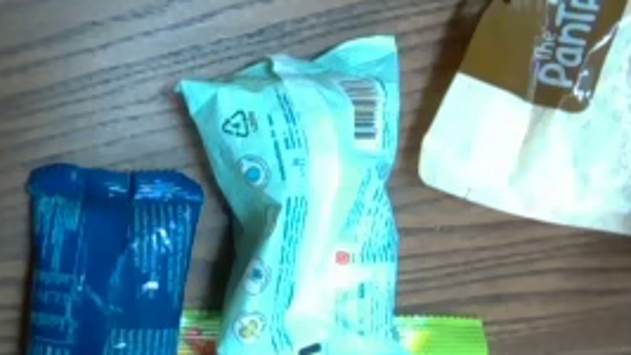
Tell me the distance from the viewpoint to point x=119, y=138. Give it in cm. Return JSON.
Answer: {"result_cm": 28.1}
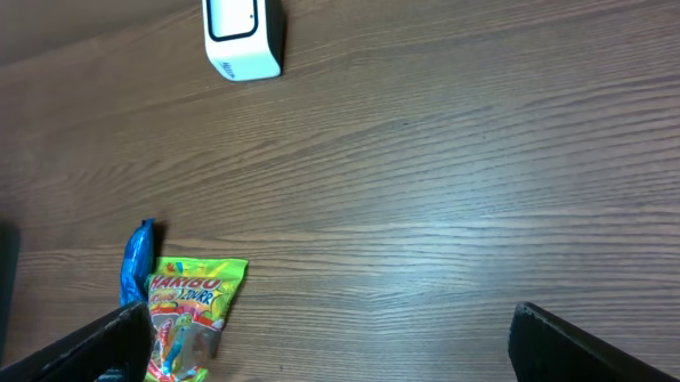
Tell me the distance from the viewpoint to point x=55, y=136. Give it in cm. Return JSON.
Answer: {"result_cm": 61.6}
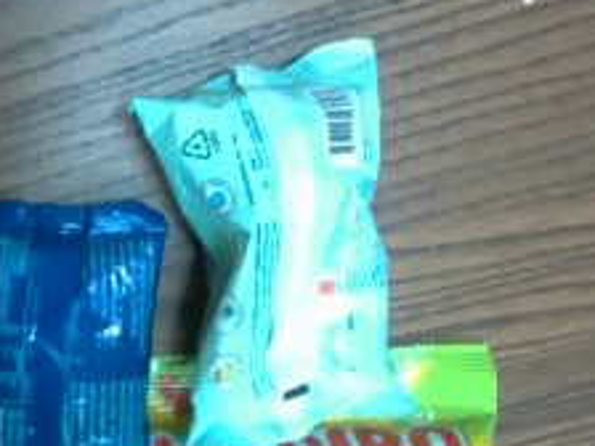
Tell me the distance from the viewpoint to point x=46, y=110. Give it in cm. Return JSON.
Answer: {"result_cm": 27.7}
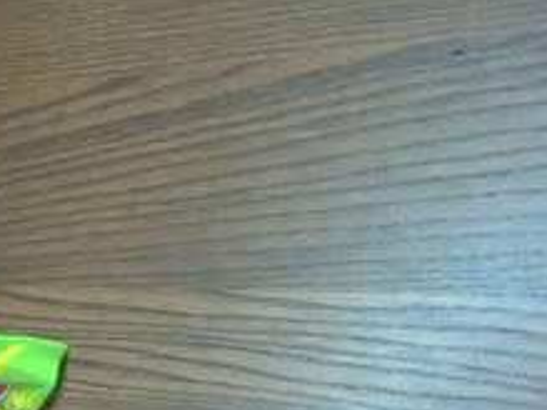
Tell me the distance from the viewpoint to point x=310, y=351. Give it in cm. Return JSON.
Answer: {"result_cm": 39.7}
